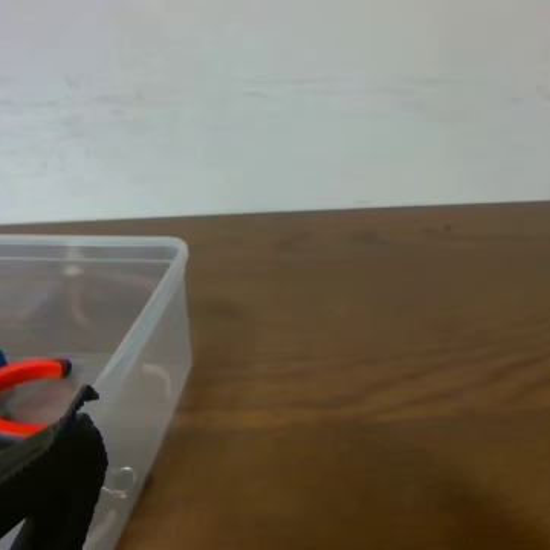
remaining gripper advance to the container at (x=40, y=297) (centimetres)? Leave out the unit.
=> 26.3
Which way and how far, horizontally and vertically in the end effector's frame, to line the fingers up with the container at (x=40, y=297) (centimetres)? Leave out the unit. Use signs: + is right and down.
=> -22.9, 10.3
